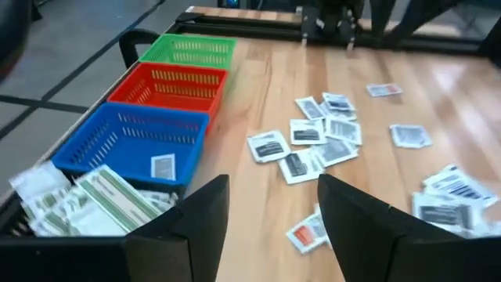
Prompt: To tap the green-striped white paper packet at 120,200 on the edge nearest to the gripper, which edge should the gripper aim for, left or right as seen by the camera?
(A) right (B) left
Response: A

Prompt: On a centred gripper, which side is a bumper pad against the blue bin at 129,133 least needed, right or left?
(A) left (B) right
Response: B

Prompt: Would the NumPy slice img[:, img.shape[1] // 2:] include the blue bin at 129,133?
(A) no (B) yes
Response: A

